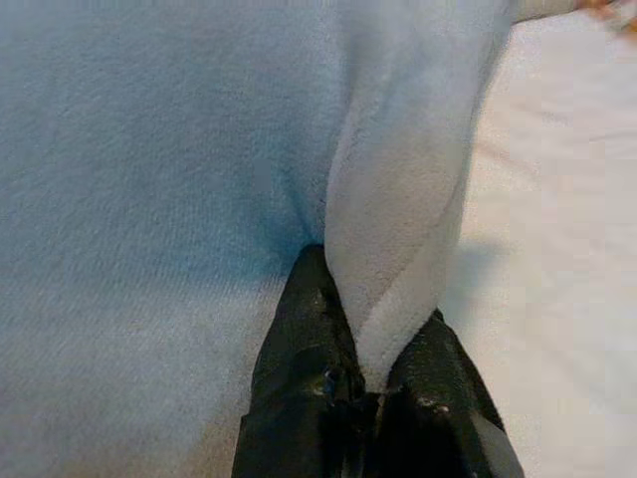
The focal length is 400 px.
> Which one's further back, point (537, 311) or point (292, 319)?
point (537, 311)
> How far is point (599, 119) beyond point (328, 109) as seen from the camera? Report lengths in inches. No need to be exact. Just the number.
15
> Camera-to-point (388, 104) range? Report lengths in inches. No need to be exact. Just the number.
3
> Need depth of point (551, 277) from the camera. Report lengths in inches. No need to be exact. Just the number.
12
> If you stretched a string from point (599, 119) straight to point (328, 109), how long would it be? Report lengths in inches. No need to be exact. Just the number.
20
